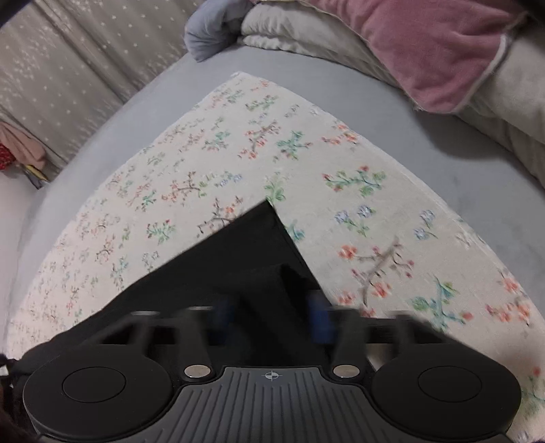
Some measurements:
> Of the two, the spot at pixel (415,210) and the spot at pixel (156,100), which is closest to the camera?
The spot at pixel (415,210) is the nearer one.
> What's the distance from my viewpoint to the spot at pixel (251,52)? Roughly is fine.
Close to 495 millimetres.
> In terms of depth, which comes first from the camera: the spot at pixel (453,228) or the spot at pixel (162,30)?
Going with the spot at pixel (453,228).
